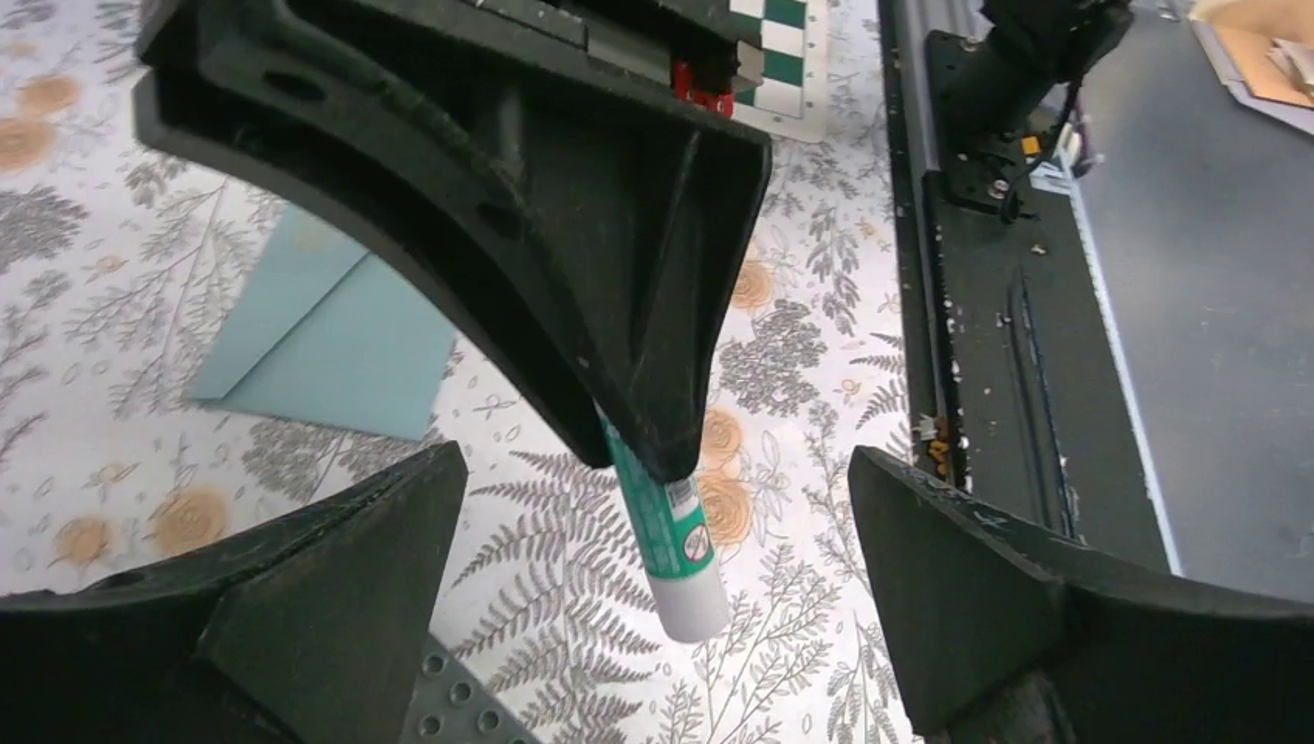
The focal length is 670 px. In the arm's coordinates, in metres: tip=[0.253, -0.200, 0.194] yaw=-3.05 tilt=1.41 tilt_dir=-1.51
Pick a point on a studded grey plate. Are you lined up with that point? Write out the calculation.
Studded grey plate: at (457, 713)
Where the gripper would land if lowered vertically: (650, 462)
Gap right in the picture ≈ -0.051 m
Gap up in the picture ≈ -0.041 m
Picture right, in the arm's axes = (cos(yaw), sin(yaw)) = (cos(-3.05), sin(-3.05)) = (-0.996, -0.091)
Picture up, in the arm's axes = (-sin(yaw), cos(yaw)) = (0.091, -0.996)
Move = gap right * picture right + gap up * picture up = -0.051 * (-0.996, -0.091) + (-0.041) * (0.091, -0.996) = (0.047, 0.045) m
Target = tip + move = (0.253, -0.200) + (0.047, 0.045) = (0.300, -0.155) m
Length of the move = sqrt(0.047^2 + 0.045^2) = 0.065 m
Lined up (within 0.02 m)? 0.065 >= 0.02, so no
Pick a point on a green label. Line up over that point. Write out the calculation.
Green label: at (668, 520)
Where the gripper would land if lowered vertically: (650, 462)
Gap right in the picture ≈ 0.009 m
Gap up in the picture ≈ -0.006 m
Picture right, in the arm's axes = (cos(yaw), sin(yaw)) = (cos(-3.05), sin(-3.05)) = (-0.996, -0.091)
Picture up, in the arm's axes = (-sin(yaw), cos(yaw)) = (0.091, -0.996)
Move = gap right * picture right + gap up * picture up = 0.009 * (-0.996, -0.091) + (-0.006) * (0.091, -0.996) = (-0.010, 0.005) m
Target = tip + move = (0.253, -0.200) + (-0.010, 0.005) = (0.243, -0.195) m
Length of the move = sqrt((-0.010)^2 + 0.005^2) = 0.011 m
Lined up already (within 0.02 m)? 0.011 < 0.02, so yes
